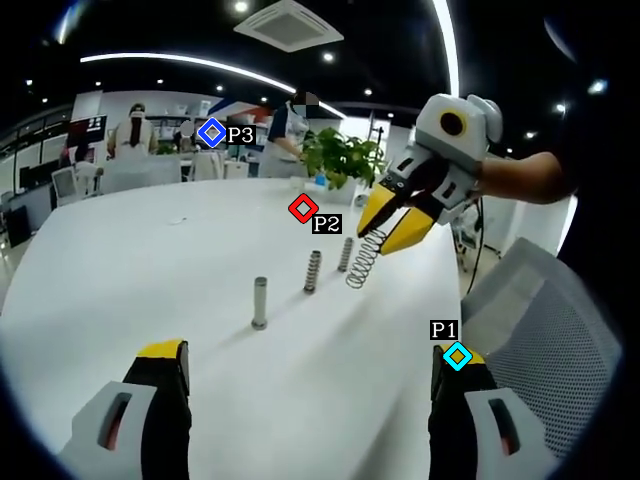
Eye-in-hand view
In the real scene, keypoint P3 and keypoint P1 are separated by 5.348m, point to point.
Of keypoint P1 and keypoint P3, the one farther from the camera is keypoint P3.
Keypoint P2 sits 0.708m from the camera.
